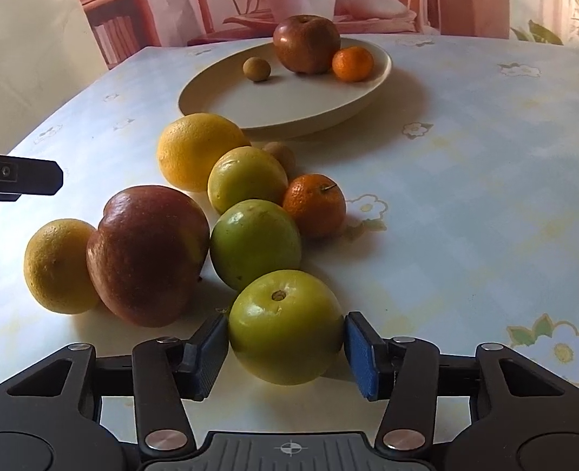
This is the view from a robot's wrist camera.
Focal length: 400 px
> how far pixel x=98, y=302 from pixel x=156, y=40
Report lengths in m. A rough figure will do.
approx. 0.69 m
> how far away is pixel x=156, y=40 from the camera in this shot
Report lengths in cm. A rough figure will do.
approx. 73 cm
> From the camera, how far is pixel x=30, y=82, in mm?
approx. 891 mm
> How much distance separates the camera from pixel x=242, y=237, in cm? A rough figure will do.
approx. 18 cm
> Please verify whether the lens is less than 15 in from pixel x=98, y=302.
yes
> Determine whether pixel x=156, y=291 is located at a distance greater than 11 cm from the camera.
yes
